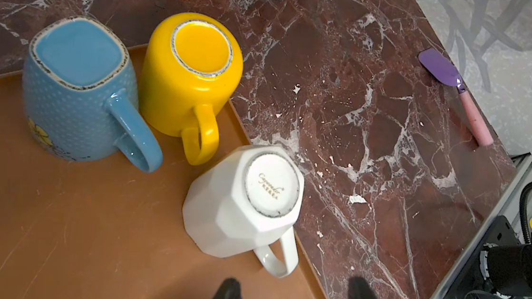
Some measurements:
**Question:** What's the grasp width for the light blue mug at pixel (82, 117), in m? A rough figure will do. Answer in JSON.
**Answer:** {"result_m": 0.08}

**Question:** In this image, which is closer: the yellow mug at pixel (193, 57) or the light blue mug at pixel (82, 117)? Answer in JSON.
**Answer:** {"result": "light blue mug"}

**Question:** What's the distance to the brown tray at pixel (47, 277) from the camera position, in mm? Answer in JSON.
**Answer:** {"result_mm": 243}

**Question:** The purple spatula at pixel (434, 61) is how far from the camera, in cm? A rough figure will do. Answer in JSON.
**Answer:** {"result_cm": 62}

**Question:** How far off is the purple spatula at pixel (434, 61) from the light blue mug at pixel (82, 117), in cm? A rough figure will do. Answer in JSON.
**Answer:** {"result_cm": 59}

